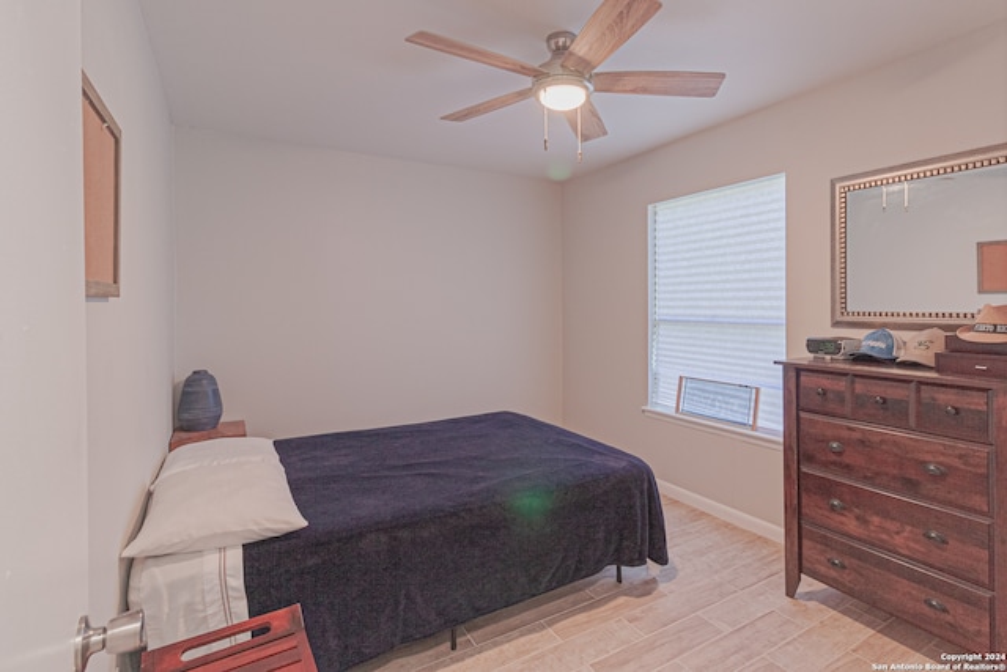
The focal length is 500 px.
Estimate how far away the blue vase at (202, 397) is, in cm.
294.3
